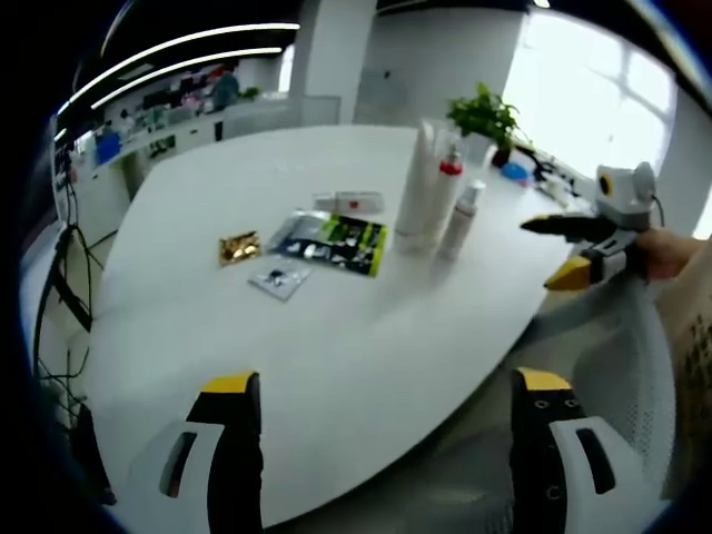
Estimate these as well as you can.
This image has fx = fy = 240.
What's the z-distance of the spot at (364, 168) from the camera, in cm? Approximately 56.9cm.
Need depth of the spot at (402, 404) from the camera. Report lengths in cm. Approximately 18.3cm.
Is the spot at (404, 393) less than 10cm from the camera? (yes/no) No.
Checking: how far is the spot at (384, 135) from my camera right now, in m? Approximately 0.966m.
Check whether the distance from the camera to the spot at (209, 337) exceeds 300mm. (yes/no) No.
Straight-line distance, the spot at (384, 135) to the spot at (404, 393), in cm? Approximately 107.8cm.
